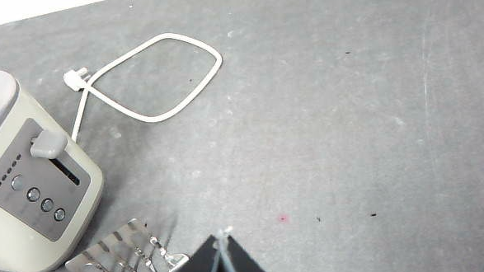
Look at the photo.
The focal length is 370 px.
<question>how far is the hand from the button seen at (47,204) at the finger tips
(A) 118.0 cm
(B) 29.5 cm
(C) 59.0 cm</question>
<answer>B</answer>
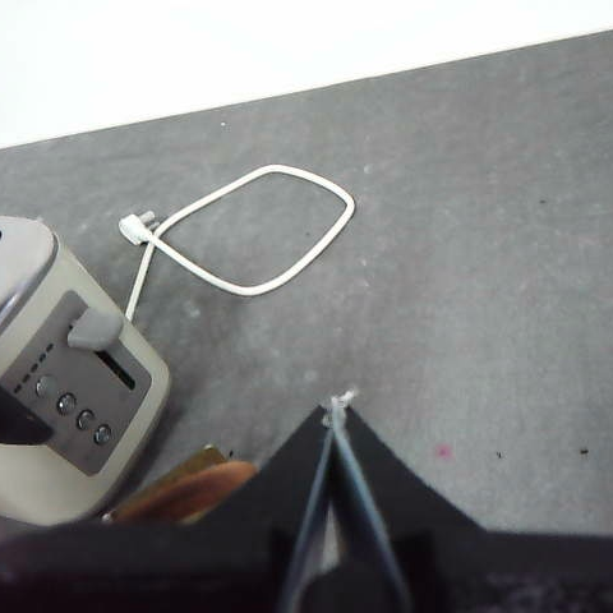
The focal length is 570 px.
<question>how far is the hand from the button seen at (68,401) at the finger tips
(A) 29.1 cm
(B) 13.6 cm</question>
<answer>A</answer>
